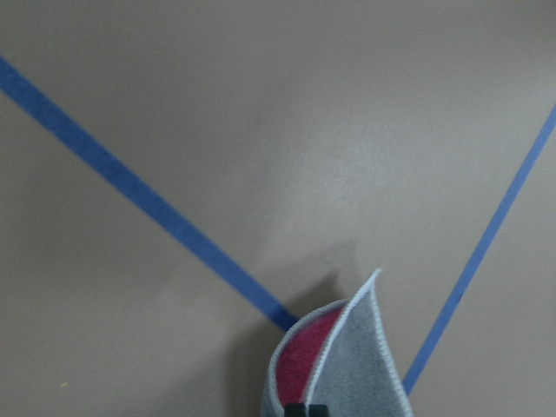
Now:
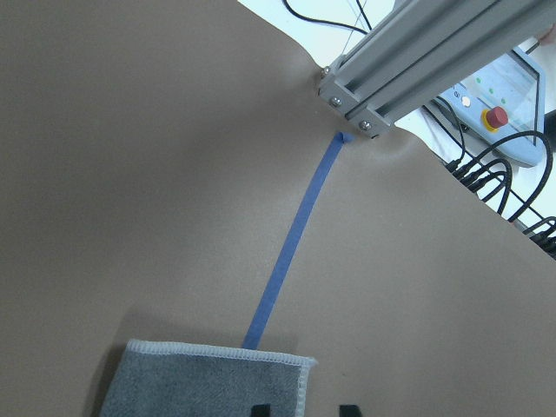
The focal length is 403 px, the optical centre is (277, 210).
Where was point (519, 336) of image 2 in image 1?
out of view
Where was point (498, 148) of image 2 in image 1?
out of view
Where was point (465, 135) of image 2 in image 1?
out of view
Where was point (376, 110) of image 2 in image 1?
out of view
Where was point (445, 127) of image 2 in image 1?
out of view
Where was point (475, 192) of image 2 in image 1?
out of view
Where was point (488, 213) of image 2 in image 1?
out of view
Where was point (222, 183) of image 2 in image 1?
[517, 44]
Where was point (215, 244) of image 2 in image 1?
[505, 95]
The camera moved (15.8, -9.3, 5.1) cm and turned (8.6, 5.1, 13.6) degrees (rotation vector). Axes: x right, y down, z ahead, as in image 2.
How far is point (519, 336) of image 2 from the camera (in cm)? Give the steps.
In image 1: out of view, so can't triangulate
Depth ≈ 37.6 cm
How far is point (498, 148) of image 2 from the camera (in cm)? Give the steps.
In image 1: out of view, so can't triangulate
Depth ≈ 58.0 cm
